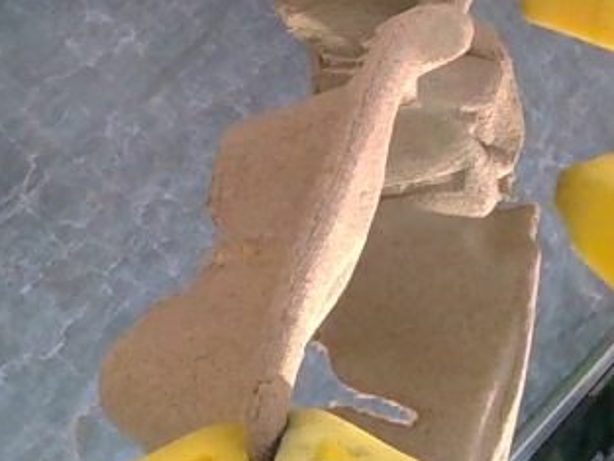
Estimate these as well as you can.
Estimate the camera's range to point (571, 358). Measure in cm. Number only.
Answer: 55.7
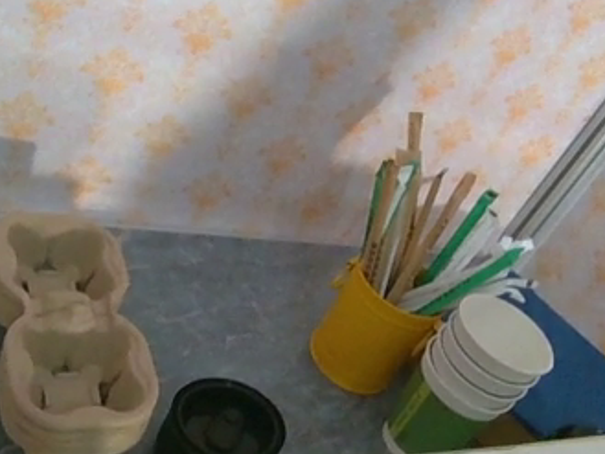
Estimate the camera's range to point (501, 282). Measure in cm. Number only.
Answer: 65.1
